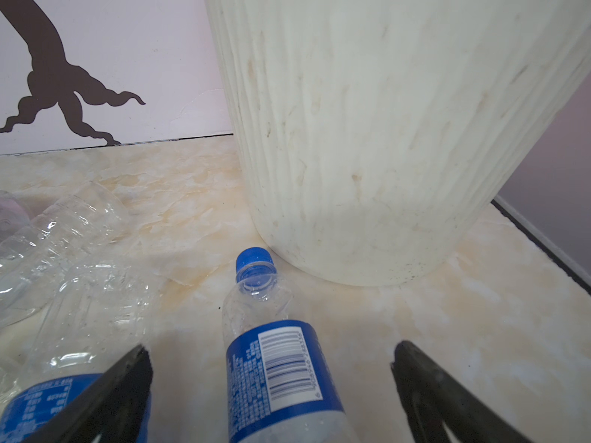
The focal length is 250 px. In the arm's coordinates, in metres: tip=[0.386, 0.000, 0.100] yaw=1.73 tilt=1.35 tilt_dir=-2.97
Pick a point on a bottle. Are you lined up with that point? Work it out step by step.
Bottle: pixel (285, 404)
Spot straight below the gripper: (278, 394)
Offset right in the picture ≈ 0.003 m
Offset up in the picture ≈ -0.004 m
Picture right, in the arm's axes = (cos(yaw), sin(yaw)) = (cos(1.73), sin(1.73)) = (-0.159, 0.987)
Picture up, in the arm's axes = (-sin(yaw), cos(yaw)) = (-0.987, -0.159)
Move = offset right * picture right + offset up * picture up = 0.003 * (-0.159, 0.987) + (-0.004) * (-0.987, -0.159) = (0.003, 0.004) m
Goal = tip + move = (0.386, 0.000) + (0.003, 0.004) = (0.389, 0.004) m
Length of the move = sqrt(0.003^2 + 0.004^2) = 0.005 m
Lined up (within 0.02 m)? 0.005 < 0.02, so yes
